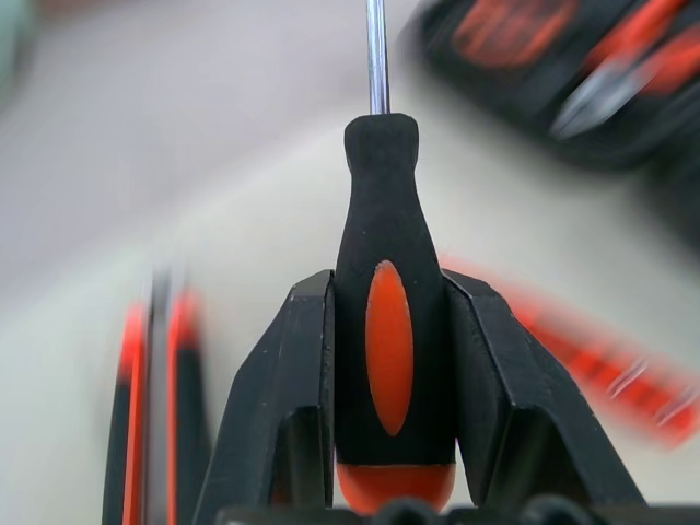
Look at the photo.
depth from camera for the black-and-orange screwdriver seen at x=377, y=329
It's about 0.08 m away.

What is the distance between the camera and the point at x=613, y=109?
0.18 m.

Which is farther from the spot the photo was taken from, the point at x=160, y=346 or the point at x=422, y=255?
It would be the point at x=160, y=346.

